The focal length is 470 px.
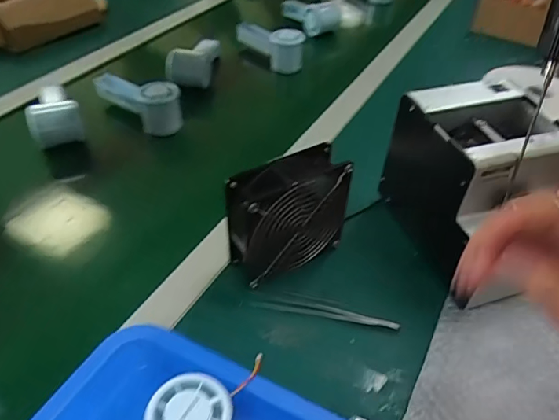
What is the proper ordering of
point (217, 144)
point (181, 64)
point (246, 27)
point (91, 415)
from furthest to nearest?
point (217, 144) > point (246, 27) > point (181, 64) > point (91, 415)

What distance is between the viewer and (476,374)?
1.342 feet

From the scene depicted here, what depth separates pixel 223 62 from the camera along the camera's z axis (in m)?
0.92

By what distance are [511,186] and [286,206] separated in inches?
8.26

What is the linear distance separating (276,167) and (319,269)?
119 millimetres

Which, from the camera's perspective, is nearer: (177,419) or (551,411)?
(177,419)

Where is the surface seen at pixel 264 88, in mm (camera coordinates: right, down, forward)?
(-29, -227, 873)

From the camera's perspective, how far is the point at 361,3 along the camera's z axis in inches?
43.38

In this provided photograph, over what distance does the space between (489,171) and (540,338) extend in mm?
163

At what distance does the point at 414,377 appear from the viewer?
0.41 meters

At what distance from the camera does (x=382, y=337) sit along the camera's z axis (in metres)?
0.43

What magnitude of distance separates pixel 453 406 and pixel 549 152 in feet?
0.80

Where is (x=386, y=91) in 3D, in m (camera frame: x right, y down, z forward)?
(0.177, -0.195, 0.765)

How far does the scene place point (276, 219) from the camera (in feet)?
1.40

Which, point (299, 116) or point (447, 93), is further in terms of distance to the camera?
point (299, 116)

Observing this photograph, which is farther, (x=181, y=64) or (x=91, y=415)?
(x=181, y=64)

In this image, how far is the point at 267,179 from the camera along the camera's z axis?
1.414ft

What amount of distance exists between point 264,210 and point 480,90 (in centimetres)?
26.2

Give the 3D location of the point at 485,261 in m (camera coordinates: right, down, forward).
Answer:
(0.125, 0.031, 0.281)

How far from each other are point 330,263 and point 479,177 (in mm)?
171

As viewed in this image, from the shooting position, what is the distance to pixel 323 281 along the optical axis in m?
0.47

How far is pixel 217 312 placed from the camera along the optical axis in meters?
0.44

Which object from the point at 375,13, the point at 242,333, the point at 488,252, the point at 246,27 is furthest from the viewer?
the point at 375,13
